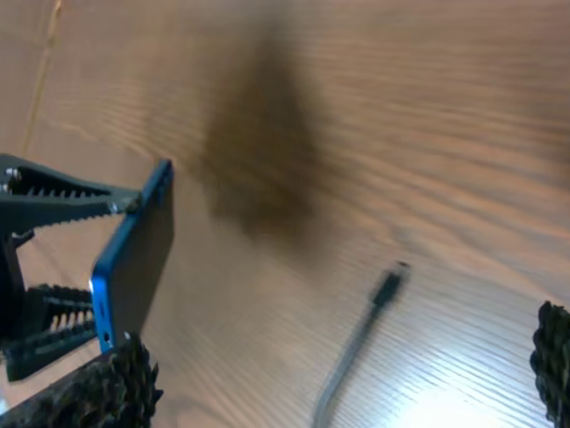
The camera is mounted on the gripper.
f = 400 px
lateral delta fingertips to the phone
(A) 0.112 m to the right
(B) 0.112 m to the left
(B) 0.112 m to the left
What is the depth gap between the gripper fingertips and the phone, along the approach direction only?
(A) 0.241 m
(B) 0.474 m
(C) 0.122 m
(C) 0.122 m
